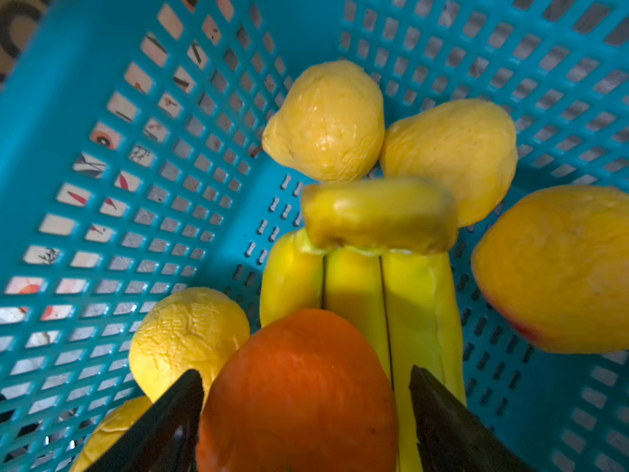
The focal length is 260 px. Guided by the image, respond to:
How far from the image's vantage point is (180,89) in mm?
99

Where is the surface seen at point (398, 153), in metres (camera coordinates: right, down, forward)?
(0.039, -0.036, 0.126)

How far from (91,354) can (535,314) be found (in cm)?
19.0

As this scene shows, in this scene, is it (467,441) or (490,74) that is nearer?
(467,441)

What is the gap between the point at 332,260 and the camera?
119mm

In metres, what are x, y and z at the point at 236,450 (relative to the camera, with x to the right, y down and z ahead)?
(-0.021, 0.054, 0.071)

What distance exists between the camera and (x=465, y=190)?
0.113 meters

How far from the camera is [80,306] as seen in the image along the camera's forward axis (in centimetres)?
10.2

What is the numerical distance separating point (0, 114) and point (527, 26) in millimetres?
170

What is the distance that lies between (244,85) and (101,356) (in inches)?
5.51

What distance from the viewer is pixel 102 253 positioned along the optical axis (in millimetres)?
100

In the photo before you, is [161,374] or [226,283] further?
[226,283]

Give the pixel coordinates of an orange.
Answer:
[299, 388]

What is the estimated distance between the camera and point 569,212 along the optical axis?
0.104 m

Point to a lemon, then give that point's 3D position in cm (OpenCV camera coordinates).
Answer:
[187, 327], at (-5.6, 3.8, 11.6)

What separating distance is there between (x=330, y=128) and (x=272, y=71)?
0.172ft

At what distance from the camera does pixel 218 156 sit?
5.13 inches

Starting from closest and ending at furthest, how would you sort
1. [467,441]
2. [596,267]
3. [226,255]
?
[467,441]
[596,267]
[226,255]

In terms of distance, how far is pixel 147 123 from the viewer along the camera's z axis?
9.3cm
